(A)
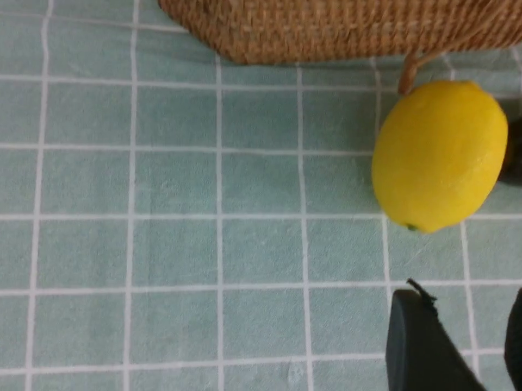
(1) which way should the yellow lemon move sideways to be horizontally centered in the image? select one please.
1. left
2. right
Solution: 1
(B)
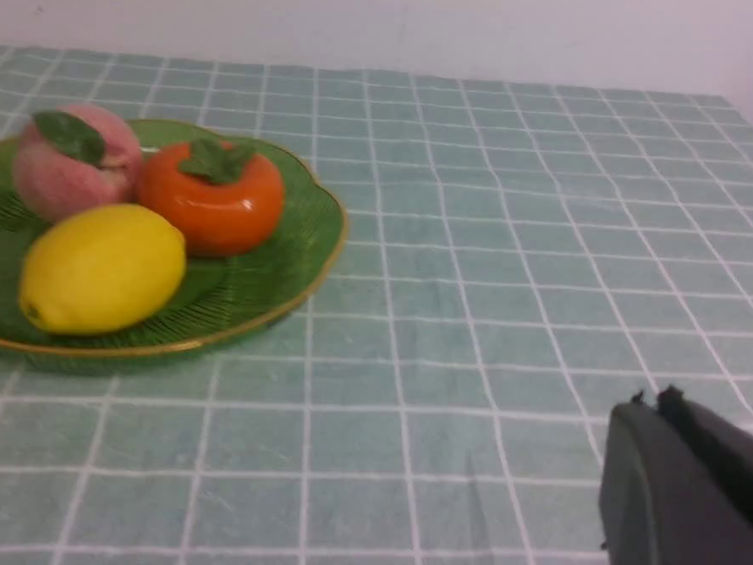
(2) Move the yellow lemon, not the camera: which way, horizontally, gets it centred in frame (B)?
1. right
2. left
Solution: 1
